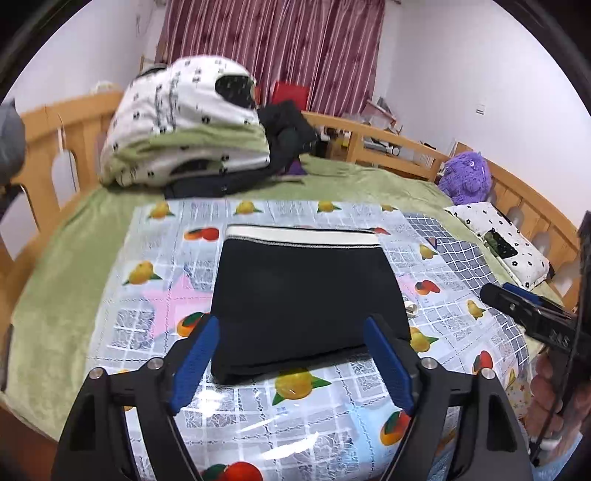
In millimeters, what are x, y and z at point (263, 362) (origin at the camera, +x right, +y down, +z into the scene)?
(-36, 132, 264)

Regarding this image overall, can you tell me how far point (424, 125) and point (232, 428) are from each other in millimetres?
2378

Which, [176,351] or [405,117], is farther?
[405,117]

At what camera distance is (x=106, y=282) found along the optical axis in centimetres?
34.5

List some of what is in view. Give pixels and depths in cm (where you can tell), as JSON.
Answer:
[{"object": "bed", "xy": [67, 281]}, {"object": "fruit-print cloth", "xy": [314, 418], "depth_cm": 24.3}, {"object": "pants", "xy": [308, 296], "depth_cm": 35.7}]

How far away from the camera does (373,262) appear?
0.430 meters

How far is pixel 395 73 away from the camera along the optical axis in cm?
178.9

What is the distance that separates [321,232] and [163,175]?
533 mm

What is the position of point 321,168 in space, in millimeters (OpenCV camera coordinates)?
(141, -420, 1018)

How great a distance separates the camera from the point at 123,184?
0.617 m

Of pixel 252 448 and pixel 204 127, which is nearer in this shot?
pixel 252 448

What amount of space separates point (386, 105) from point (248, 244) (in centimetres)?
234.0

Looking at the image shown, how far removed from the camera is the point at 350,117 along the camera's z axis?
212.6 centimetres

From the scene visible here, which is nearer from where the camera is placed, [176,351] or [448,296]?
[176,351]

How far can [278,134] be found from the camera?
2.645 feet

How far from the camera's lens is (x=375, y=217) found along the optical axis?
0.708 metres

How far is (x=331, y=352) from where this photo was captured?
11.61 inches

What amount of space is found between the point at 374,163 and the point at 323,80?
150.2cm
